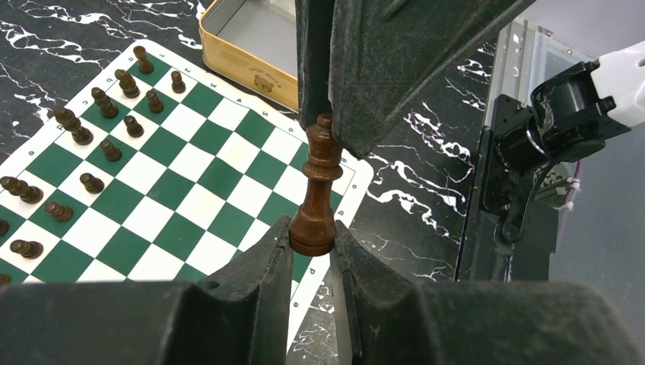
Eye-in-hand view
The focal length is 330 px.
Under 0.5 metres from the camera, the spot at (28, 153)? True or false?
True.
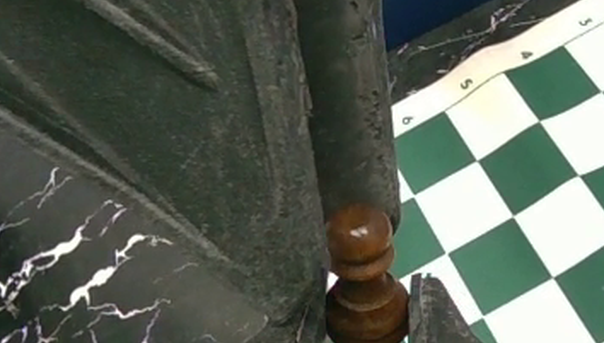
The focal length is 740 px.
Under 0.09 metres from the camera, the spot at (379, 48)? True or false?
False.
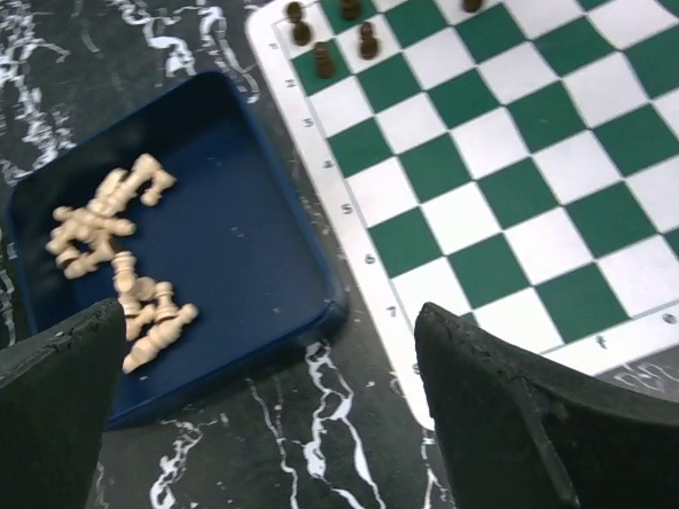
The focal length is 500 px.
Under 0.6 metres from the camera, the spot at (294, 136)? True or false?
True.
